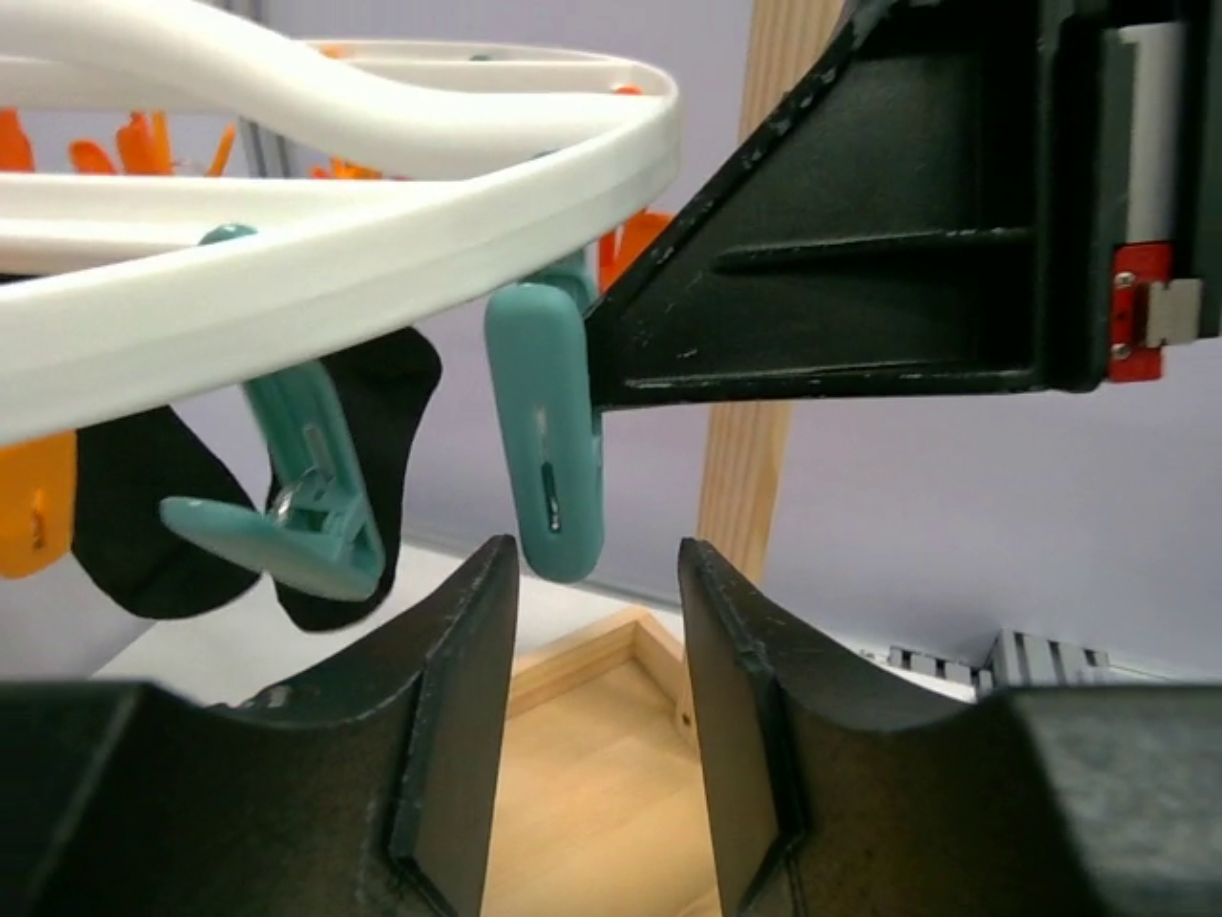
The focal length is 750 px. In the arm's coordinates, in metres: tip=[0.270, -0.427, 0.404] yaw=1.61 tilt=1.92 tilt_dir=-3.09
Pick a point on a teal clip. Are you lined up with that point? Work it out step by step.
Teal clip: at (545, 449)
Where the gripper would land, going straight down: (604, 561)
Gap right in the image: about -0.011 m
Gap up in the image: about -0.013 m (as if seen from straight overhead; perspective puts the point's pixel above the landing spot)
Image right, in the arm's axes = (cos(yaw), sin(yaw)) = (cos(1.61), sin(1.61)) = (-0.039, 0.999)
Image up, in the arm's axes = (-sin(yaw), cos(yaw)) = (-0.999, -0.039)
Move = gap right * image right + gap up * image up = -0.011 * (-0.039, 0.999) + (-0.013) * (-0.999, -0.039) = (0.013, -0.010) m
Goal = tip + move = (0.270, -0.427) + (0.013, -0.010) = (0.283, -0.437) m
Distance to move = sqrt(0.013^2 + (-0.010)^2) = 0.016 m
Lined up (within 0.02 m)? 0.016 < 0.02, so yes
